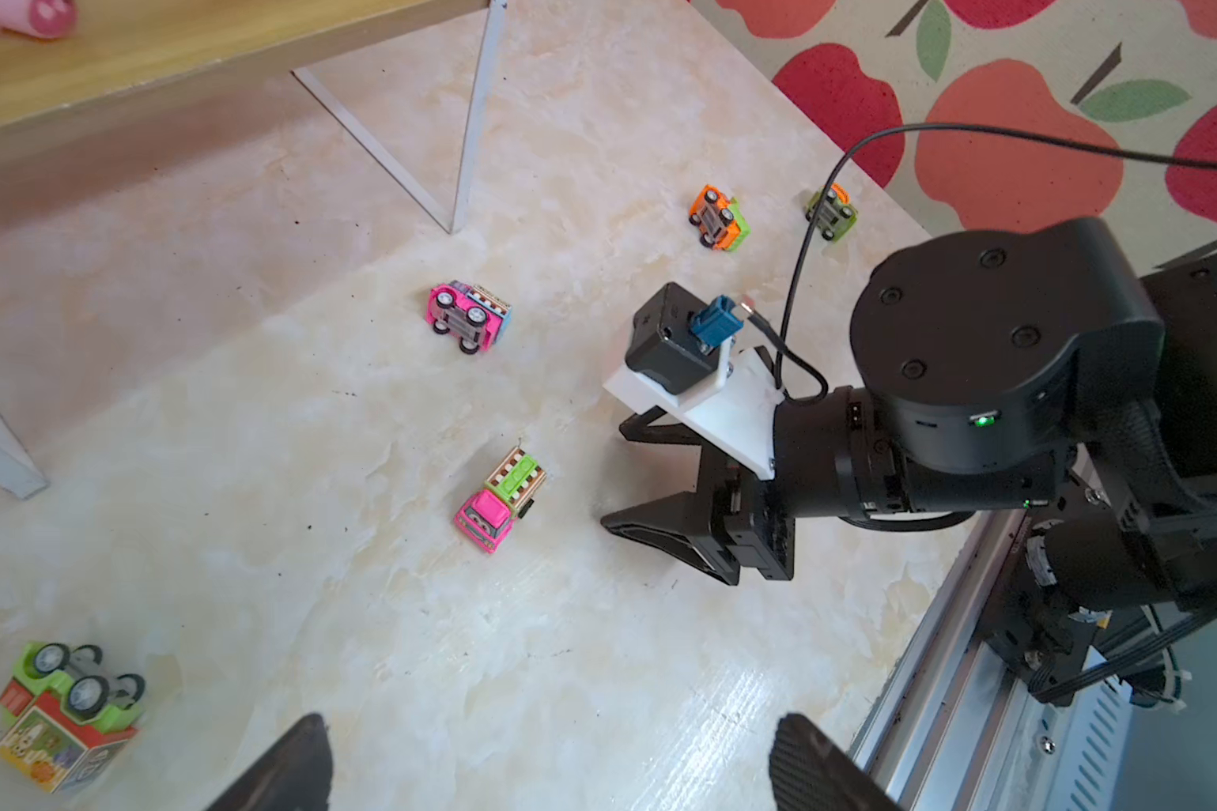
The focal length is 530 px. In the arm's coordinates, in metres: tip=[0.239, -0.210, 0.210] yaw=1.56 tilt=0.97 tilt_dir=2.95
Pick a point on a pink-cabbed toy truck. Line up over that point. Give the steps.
Pink-cabbed toy truck: at (468, 312)
Spot straight below the gripper: (455, 733)
Error right in the picture ≈ -0.012 m (measured in the arm's xy plane; from this camera angle, the point appears right of the landing spot)
Error up in the picture ≈ 0.222 m
Picture right, in the arm's axes = (cos(yaw), sin(yaw)) = (cos(1.56), sin(1.56)) = (0.011, 1.000)
Picture up, in the arm's axes = (-sin(yaw), cos(yaw)) = (-1.000, 0.011)
Move = error right × picture right + error up × picture up = -0.012 × (0.011, 1.000) + 0.222 × (-1.000, 0.011) = (-0.222, -0.010) m
Target = tip + move = (0.239, -0.210) + (-0.222, -0.010) = (0.017, -0.220) m
Distance to move = √((-0.222)² + (-0.010)²) = 0.222 m
Lined up to begin with (within 0.02 m)? 0.222 ≥ 0.02, so no
